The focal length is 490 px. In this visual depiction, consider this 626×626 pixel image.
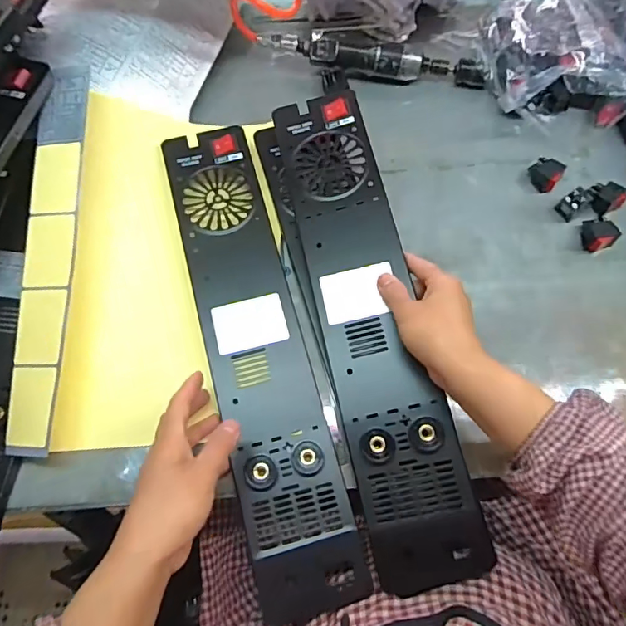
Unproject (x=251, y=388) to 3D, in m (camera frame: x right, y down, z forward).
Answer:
(-0.061, 0.074, 0.480)

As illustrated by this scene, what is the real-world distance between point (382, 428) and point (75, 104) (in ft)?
1.435

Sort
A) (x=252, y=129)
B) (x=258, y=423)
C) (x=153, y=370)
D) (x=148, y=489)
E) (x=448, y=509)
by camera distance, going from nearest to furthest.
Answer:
(x=148, y=489) → (x=448, y=509) → (x=258, y=423) → (x=153, y=370) → (x=252, y=129)

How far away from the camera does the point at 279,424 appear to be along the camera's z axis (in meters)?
0.466

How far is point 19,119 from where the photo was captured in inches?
18.61

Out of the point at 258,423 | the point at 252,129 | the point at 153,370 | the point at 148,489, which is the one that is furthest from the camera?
the point at 252,129

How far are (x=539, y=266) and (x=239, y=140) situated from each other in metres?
0.366

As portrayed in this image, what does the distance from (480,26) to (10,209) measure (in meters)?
0.611

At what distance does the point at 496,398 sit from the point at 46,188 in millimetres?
456

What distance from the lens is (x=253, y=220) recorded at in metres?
0.534

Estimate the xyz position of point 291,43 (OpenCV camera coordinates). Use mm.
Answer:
(-27, -338, 614)

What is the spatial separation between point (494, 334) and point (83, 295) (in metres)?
0.416

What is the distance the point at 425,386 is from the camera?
44.5cm

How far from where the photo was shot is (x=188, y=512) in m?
0.343

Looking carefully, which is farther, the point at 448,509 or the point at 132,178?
the point at 132,178

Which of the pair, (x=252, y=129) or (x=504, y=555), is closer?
(x=504, y=555)

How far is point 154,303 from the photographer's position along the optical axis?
20.52 inches

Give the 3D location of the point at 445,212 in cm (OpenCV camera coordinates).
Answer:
(15.5, -11.7, 57.1)

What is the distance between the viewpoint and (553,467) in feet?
1.107

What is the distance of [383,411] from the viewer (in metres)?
0.443

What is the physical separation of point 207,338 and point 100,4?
0.413 meters

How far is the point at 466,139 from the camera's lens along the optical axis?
2.000 ft

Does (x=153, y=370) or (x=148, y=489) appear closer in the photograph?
(x=148, y=489)
